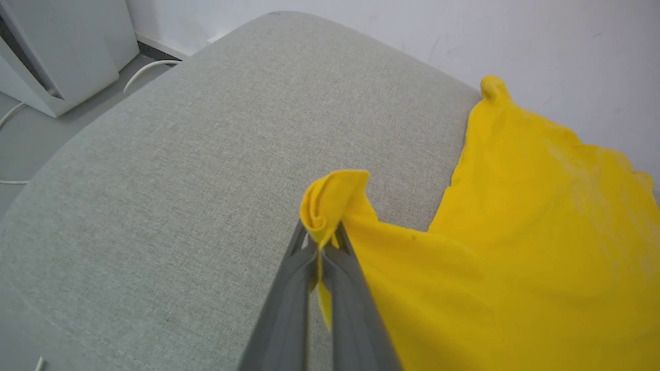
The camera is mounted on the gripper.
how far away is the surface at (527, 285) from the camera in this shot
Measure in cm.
17.9 cm

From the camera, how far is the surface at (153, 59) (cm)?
82.6 cm

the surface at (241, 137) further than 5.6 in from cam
yes

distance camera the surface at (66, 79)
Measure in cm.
56.8 cm

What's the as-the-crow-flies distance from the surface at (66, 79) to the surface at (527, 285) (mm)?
914 mm

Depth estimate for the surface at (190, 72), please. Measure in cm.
26.7 cm

